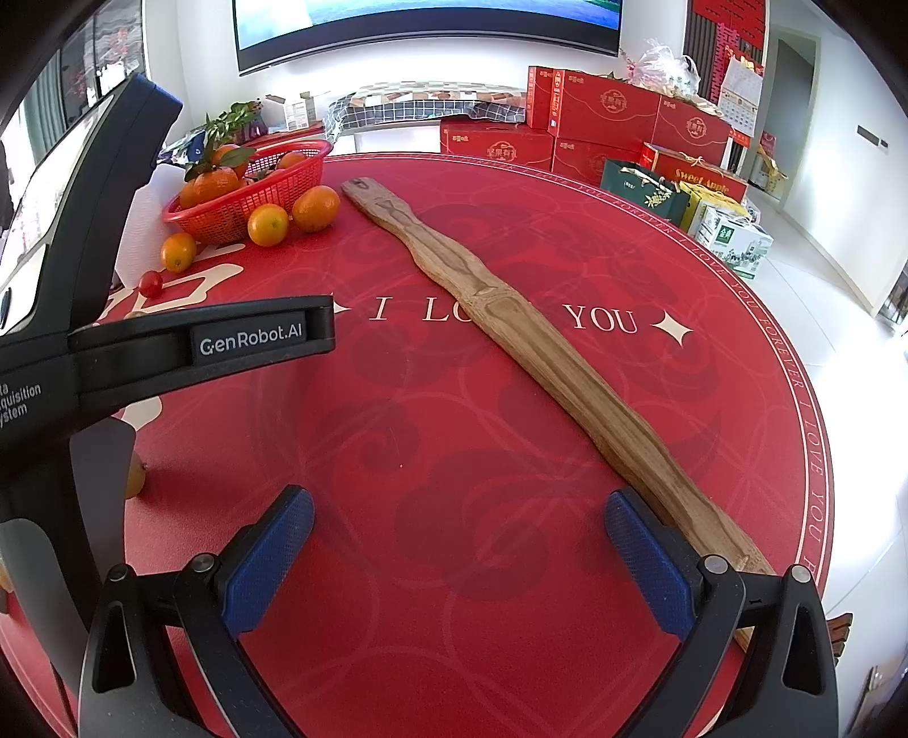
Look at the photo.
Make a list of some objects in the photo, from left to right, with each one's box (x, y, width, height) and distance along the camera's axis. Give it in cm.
orange fruit: [161, 233, 35, 41]; 19.9 cm
red plastic basket: [162, 140, 171, 105]; 20.1 cm
orange fruit: [179, 179, 19, 30]; 21.3 cm
orange fruit: [194, 167, 45, 37]; 19.5 cm
orange fruit: [247, 204, 42, 43]; 20.5 cm
orange fruit: [292, 185, 48, 48]; 21.1 cm
wooden back scratcher: [342, 178, 433, 396]; 11.9 cm
red cardboard box: [440, 118, 114, 53]; 105.4 cm
red cardboard box: [551, 139, 89, 48]; 106.8 cm
dark green box: [600, 160, 90, 67]; 88.7 cm
red cardboard box: [637, 144, 110, 58]; 93.9 cm

